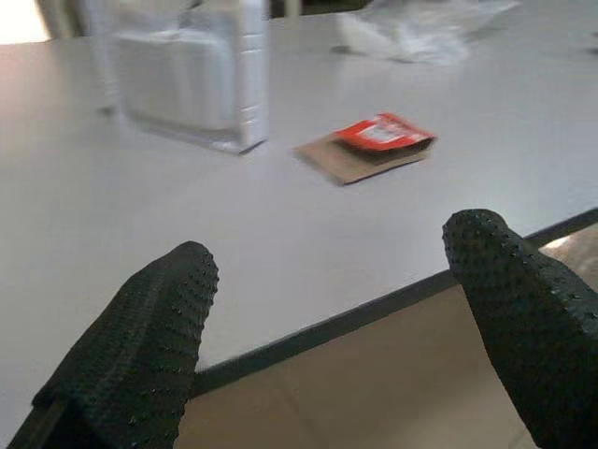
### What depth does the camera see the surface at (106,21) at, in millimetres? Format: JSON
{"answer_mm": 267}

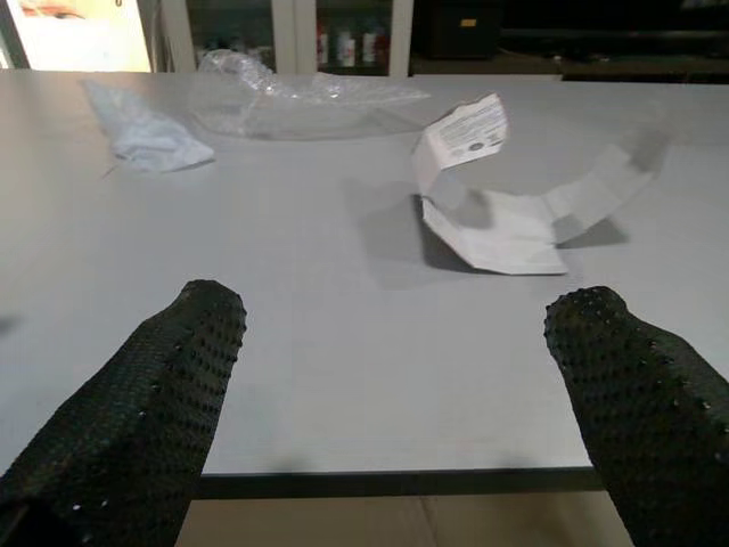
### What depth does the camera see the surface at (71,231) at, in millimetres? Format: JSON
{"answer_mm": 302}

